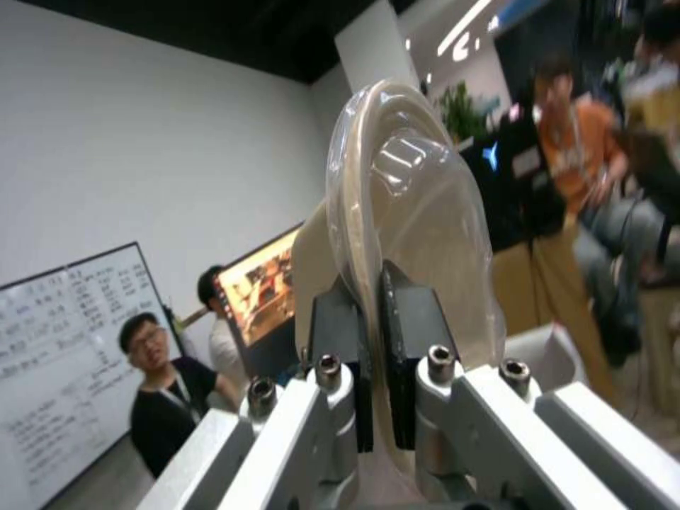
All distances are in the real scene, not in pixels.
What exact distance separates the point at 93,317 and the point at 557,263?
8.237 ft

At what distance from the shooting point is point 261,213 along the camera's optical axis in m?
3.900

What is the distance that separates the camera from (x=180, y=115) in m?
3.307

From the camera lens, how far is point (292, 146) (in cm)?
493.5

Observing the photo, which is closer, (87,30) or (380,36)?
(87,30)

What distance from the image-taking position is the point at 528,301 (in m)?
1.469

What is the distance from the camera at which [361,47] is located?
5.251m

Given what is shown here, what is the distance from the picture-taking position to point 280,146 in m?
4.686

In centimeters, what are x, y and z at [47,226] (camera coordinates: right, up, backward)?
(-179.3, 14.7, -210.5)

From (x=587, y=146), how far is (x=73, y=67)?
3.597 m

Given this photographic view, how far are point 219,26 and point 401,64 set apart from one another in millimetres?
2540

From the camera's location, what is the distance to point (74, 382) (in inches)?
75.24

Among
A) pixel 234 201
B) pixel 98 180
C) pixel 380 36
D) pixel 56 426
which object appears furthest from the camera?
pixel 380 36

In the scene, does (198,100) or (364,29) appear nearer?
(198,100)

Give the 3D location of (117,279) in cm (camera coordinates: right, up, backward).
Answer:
(-147.5, -10.7, -228.2)

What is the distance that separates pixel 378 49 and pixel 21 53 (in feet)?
13.707

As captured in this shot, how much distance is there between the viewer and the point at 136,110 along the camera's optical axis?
9.550ft

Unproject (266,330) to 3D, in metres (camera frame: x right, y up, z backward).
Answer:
(-0.276, -0.209, -1.326)

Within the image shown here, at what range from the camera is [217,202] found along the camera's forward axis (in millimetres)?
3376

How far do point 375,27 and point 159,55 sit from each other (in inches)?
123.44

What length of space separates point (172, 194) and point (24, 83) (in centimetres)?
105.5

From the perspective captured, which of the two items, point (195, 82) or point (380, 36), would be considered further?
point (380, 36)

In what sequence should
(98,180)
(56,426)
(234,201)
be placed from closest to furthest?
(56,426) < (98,180) < (234,201)
